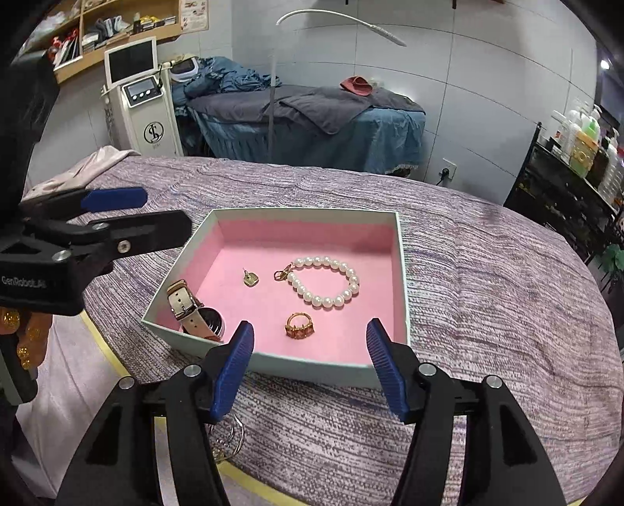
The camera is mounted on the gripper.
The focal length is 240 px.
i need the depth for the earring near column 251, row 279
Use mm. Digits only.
235
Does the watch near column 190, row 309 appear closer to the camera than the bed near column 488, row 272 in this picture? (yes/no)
Yes
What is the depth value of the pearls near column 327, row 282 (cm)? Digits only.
22.6
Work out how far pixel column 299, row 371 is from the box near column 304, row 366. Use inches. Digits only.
0.6
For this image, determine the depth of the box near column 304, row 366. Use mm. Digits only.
131
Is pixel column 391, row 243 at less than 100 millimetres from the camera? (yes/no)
No
